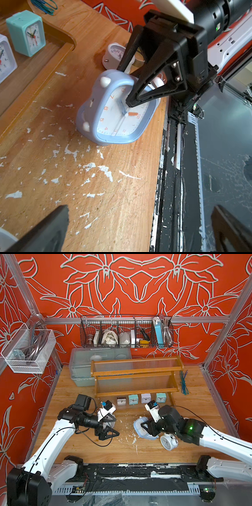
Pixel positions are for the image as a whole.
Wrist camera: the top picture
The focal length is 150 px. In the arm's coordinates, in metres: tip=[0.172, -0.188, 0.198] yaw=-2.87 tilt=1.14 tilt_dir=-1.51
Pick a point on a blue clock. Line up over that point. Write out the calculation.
Blue clock: pixel (111, 123)
Where the gripper would land: (89, 229)
Offset right in the picture ≈ -0.004 m
Offset up in the picture ≈ 0.129 m
Picture right, in the arm's axes = (cos(yaw), sin(yaw)) = (cos(-2.87), sin(-2.87)) = (-0.963, -0.268)
Picture up, in the arm's axes = (-sin(yaw), cos(yaw)) = (0.268, -0.963)
Move = offset right · picture right + offset up · picture up = -0.004 · (-0.963, -0.268) + 0.129 · (0.268, -0.963) = (0.038, -0.123) m
New position = tip + move = (0.172, -0.188) + (0.038, -0.123) = (0.210, -0.311) m
Distance to move = √(0.038² + (-0.123)²) = 0.129 m
Lined up before moving (within 0.02 m)? 0.129 ≥ 0.02, so no
